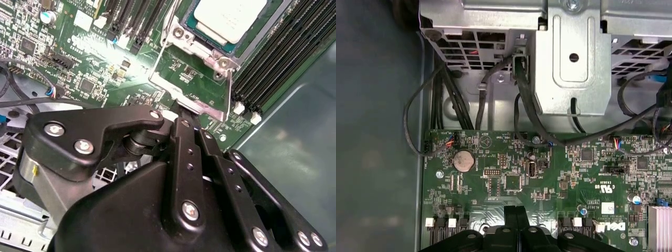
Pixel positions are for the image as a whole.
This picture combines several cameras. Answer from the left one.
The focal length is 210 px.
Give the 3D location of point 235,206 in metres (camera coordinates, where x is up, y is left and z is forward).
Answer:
(-0.029, -0.024, 0.074)

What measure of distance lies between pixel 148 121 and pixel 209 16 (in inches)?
4.07

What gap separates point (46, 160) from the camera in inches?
2.63

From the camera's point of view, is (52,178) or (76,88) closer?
(52,178)

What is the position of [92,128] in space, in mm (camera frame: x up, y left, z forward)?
(-2, 29, 80)

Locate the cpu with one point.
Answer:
(229, 18)

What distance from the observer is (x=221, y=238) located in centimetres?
6.7

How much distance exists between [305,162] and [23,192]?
24.5 cm

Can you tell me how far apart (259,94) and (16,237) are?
0.27 m

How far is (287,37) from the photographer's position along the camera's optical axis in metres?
0.17

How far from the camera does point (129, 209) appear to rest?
0.202 ft

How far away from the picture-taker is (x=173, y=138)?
0.341ft

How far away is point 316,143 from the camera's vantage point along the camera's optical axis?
0.19 metres

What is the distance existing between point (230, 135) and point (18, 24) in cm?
22.2

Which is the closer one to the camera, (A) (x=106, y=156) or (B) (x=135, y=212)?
(B) (x=135, y=212)

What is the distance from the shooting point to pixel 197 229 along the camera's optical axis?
0.193 feet

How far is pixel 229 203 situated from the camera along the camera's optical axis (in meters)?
0.08

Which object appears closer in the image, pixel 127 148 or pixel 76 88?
pixel 127 148
